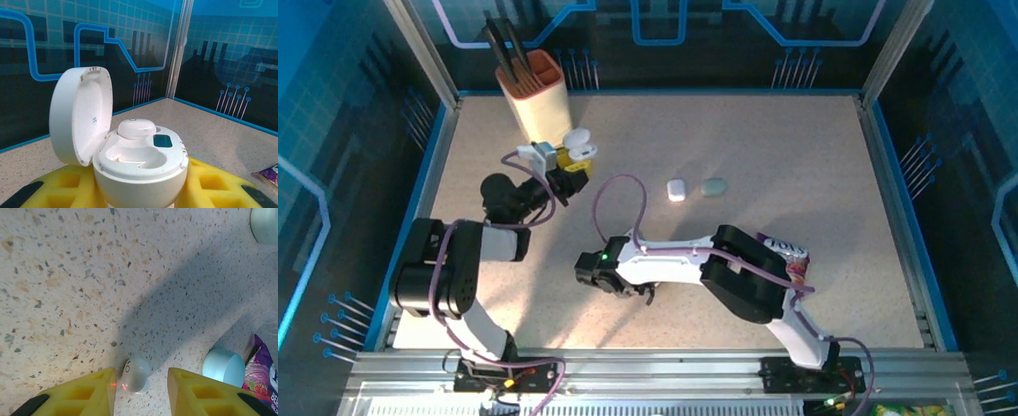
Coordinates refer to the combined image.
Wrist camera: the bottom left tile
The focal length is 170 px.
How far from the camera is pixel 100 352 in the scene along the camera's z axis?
0.10 m

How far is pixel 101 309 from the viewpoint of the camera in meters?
0.09

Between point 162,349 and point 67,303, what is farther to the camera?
point 162,349

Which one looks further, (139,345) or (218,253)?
(218,253)

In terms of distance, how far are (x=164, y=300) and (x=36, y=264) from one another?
3.21 inches

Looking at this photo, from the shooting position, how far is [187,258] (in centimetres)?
13.4

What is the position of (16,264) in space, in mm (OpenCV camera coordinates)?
(-50, -20, 67)

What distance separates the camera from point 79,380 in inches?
2.93

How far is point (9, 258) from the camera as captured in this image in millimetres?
66

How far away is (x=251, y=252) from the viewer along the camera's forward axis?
208mm

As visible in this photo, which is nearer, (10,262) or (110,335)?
(10,262)

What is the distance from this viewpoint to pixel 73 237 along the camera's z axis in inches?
3.13

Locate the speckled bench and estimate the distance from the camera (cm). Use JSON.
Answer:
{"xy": [65, 273], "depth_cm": 7.9}

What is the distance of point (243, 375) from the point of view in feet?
0.58

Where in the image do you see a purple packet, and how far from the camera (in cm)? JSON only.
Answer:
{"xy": [260, 377], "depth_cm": 22.0}

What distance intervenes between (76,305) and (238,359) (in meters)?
0.16

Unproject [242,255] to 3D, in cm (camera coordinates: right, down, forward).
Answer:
(11.7, -6.7, 19.3)

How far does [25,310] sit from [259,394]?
0.879 ft

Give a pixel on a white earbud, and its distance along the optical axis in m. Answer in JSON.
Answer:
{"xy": [134, 376], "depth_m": 0.094}

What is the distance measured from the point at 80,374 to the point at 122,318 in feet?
0.13
